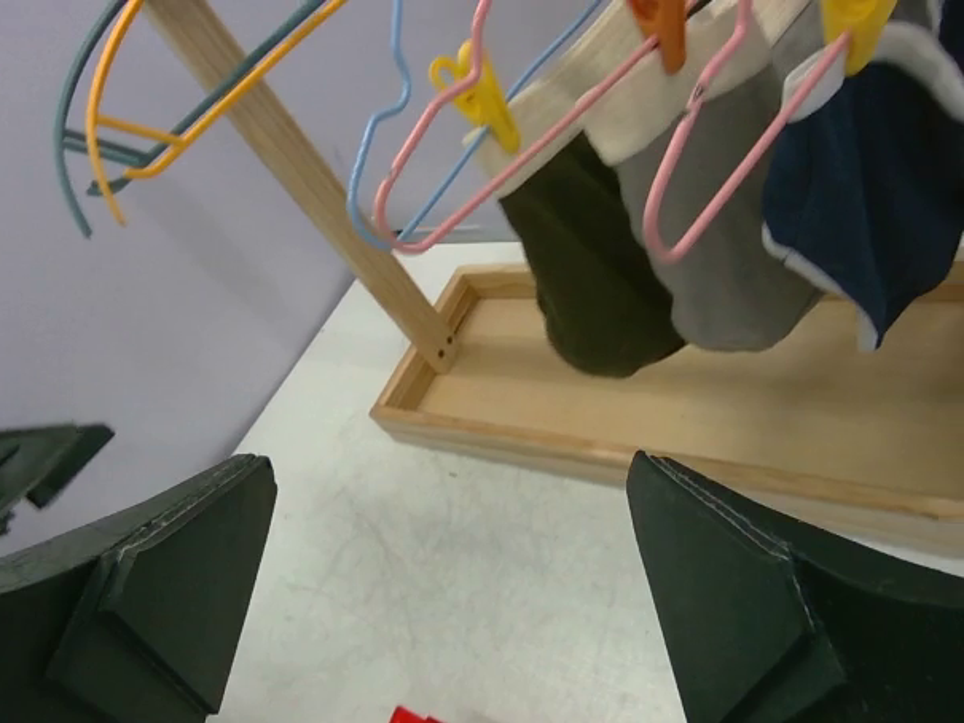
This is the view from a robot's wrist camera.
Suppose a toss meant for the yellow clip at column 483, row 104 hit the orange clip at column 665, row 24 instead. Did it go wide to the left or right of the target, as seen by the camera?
right
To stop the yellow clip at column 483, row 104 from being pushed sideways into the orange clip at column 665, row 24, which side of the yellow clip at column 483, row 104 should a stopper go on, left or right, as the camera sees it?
right
